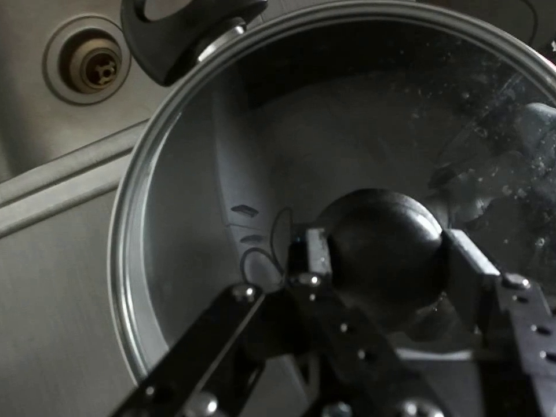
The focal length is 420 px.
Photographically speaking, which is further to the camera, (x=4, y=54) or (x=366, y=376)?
(x=4, y=54)

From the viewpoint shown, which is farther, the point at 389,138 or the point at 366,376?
the point at 389,138

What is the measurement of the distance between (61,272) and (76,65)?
1.141ft

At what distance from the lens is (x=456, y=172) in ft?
0.72

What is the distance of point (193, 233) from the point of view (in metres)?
0.23

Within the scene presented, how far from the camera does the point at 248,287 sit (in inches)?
4.74

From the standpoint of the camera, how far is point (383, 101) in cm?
22.6

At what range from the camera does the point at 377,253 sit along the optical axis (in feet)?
0.54

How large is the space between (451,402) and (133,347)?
0.567ft

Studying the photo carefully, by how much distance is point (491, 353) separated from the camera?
0.322 ft

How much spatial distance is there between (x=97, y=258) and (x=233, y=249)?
0.17 m

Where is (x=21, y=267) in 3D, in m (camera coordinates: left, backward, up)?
(0.208, -0.359, -0.048)

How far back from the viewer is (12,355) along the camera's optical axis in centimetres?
35.5

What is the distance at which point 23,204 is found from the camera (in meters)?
0.36

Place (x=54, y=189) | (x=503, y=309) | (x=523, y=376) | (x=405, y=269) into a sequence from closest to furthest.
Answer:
(x=523, y=376)
(x=503, y=309)
(x=405, y=269)
(x=54, y=189)

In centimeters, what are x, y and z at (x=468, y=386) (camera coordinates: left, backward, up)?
(-4.0, -8.7, -3.7)

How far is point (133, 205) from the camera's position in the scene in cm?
22.7

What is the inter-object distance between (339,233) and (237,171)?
0.280ft

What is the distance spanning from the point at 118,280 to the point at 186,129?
3.36 inches

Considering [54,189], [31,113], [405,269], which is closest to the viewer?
[405,269]

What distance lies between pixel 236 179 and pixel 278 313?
0.408ft

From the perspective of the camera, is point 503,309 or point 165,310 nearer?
point 503,309

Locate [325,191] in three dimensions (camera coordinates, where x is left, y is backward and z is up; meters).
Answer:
(-0.026, -0.227, 0.009)
